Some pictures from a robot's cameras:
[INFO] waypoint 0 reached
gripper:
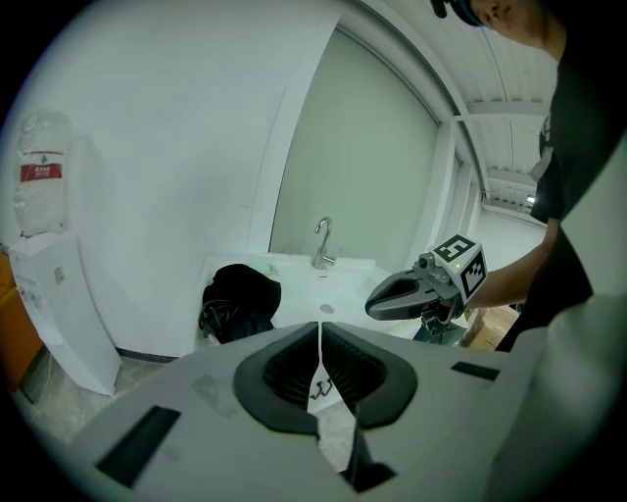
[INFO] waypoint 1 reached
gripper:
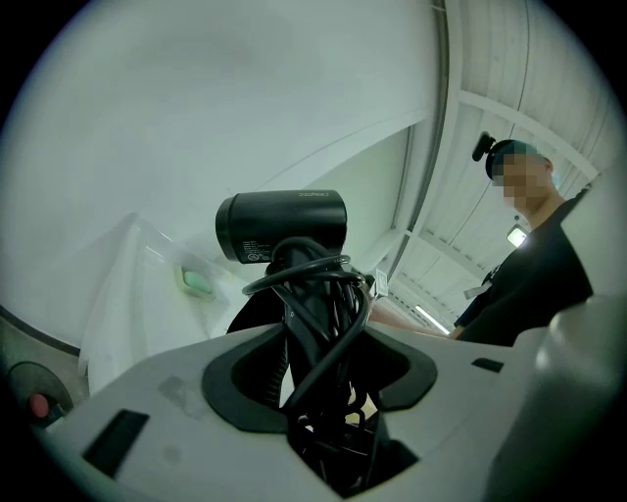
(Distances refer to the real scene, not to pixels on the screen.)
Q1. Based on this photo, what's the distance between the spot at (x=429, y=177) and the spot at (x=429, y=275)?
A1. 207.9 cm

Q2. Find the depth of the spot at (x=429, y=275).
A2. 254.1 cm

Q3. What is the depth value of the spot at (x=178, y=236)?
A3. 30.7 cm

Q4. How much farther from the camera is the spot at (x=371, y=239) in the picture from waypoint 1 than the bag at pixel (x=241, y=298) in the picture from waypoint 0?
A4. 146.1 cm

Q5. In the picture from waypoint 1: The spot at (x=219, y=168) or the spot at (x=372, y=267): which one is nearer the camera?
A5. the spot at (x=219, y=168)

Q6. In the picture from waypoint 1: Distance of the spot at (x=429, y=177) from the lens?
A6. 132.6 cm

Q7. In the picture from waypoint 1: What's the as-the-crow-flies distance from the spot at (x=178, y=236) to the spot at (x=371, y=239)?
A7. 182.2 cm

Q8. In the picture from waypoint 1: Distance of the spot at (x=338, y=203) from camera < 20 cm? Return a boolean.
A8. true

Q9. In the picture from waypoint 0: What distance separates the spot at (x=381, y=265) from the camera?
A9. 131.0 cm

